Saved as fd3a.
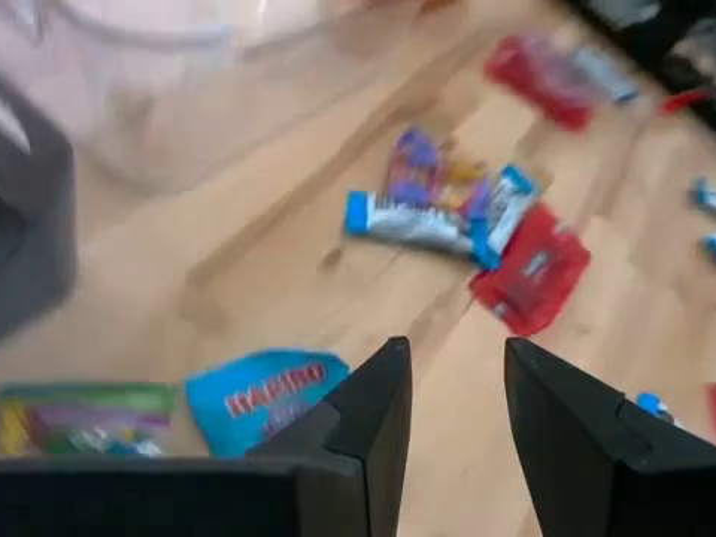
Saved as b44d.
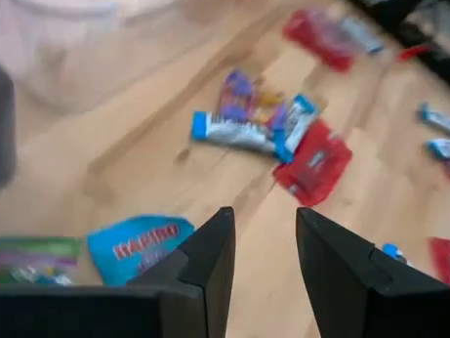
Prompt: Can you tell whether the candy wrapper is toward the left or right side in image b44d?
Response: Left.

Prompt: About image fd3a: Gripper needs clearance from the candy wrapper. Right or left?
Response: Right.

